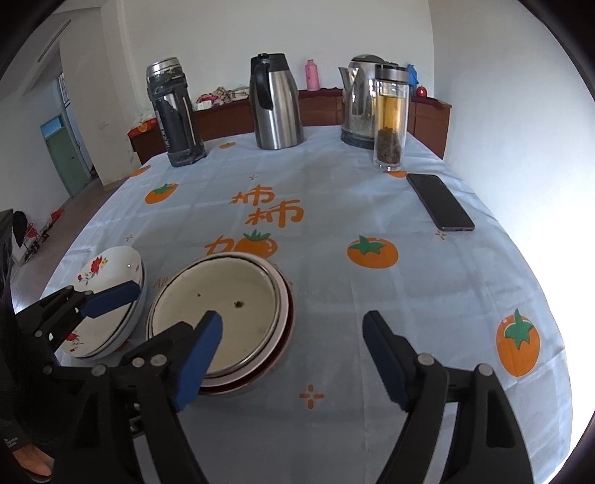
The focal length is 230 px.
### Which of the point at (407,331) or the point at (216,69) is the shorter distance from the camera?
point at (407,331)

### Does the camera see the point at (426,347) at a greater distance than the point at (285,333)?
Yes

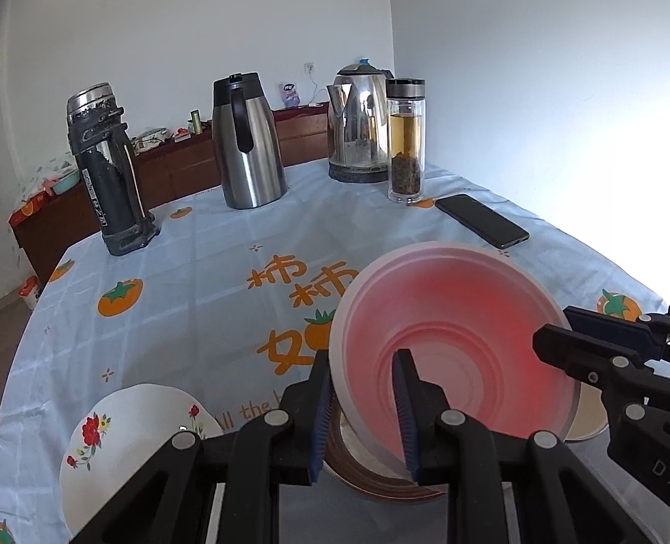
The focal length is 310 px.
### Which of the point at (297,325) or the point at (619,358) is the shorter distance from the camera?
point at (619,358)

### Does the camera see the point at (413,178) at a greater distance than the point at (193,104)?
No

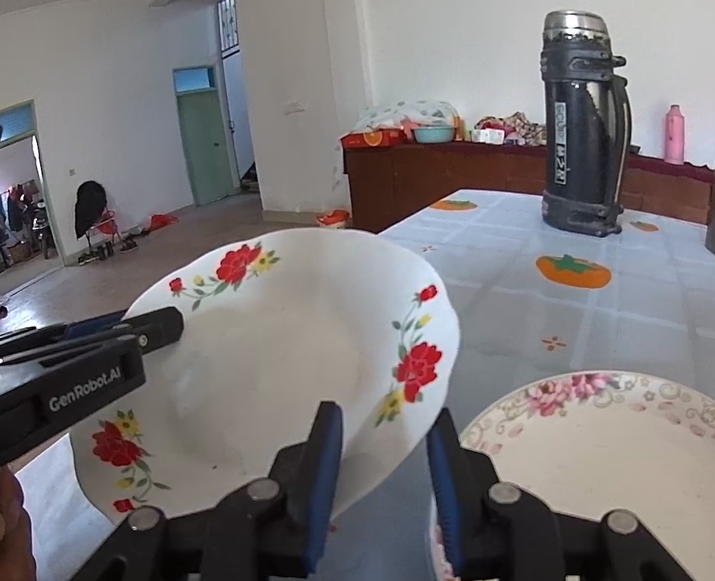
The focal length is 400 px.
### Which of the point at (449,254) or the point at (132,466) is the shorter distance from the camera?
point at (132,466)

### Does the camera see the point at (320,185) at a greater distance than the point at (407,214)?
Yes

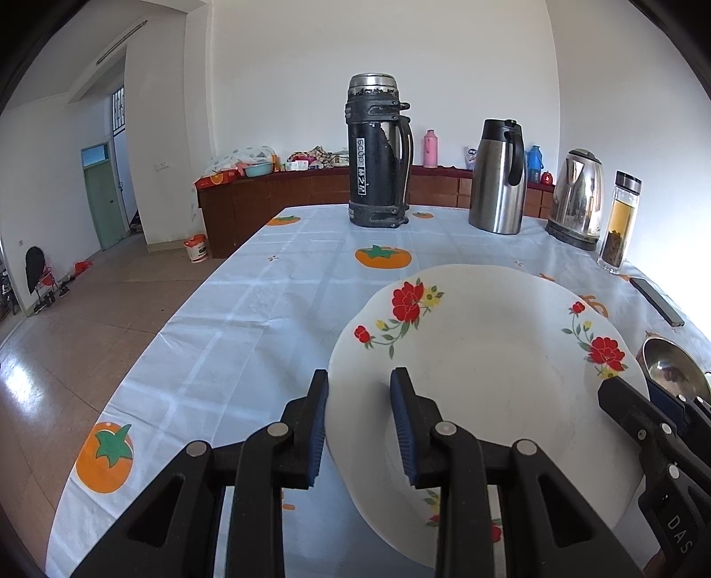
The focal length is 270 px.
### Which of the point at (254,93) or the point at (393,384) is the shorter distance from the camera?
point at (393,384)

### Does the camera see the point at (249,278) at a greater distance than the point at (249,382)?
Yes

